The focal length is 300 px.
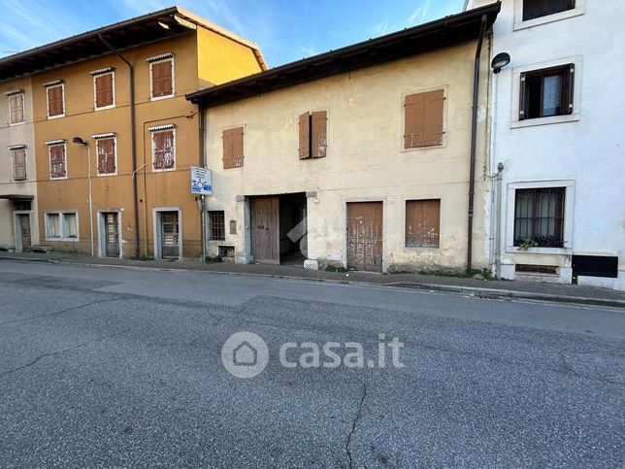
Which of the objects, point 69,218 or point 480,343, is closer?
point 480,343

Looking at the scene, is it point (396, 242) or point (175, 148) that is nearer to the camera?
point (396, 242)

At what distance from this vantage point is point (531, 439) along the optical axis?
87.8 inches

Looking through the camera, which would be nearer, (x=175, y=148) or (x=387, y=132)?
(x=387, y=132)

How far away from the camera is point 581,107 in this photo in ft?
24.2

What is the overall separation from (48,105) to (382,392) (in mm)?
20316

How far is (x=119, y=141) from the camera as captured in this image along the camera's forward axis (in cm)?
1377

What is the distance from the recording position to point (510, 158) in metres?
8.04

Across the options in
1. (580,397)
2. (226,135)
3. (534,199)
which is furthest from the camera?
(226,135)

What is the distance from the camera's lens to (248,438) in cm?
221

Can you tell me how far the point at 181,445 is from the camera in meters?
2.14

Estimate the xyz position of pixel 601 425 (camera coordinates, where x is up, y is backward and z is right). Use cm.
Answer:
(-150, -238, 227)

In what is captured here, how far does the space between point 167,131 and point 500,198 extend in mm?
12727

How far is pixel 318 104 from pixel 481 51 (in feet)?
16.1

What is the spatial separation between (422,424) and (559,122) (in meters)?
8.54

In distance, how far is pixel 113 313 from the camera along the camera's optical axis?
519 centimetres

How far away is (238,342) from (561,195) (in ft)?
28.3

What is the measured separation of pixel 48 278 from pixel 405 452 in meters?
10.5

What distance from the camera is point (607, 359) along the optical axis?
355cm

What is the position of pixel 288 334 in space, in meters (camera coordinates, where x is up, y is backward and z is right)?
(-1.40, -4.25, -0.33)

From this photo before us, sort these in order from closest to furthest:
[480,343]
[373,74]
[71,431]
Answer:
[71,431] < [480,343] < [373,74]

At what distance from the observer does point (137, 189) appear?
13617 millimetres

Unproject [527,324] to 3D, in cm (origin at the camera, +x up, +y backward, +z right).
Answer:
(-143, -480, 341)
